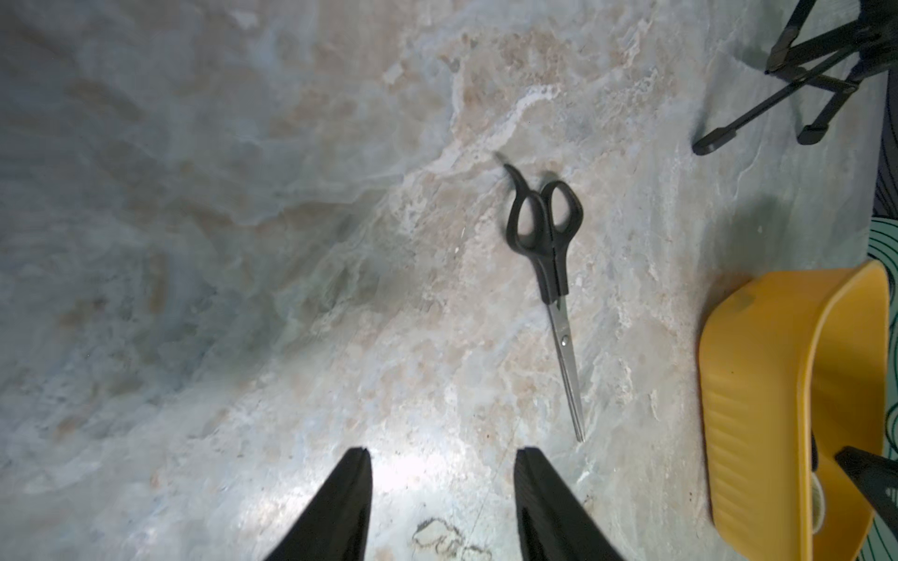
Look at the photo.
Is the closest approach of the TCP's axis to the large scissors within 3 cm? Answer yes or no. no
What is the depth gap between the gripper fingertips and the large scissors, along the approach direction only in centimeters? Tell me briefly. The along-axis distance from the fingertips to the large scissors works out to 9.8 cm.
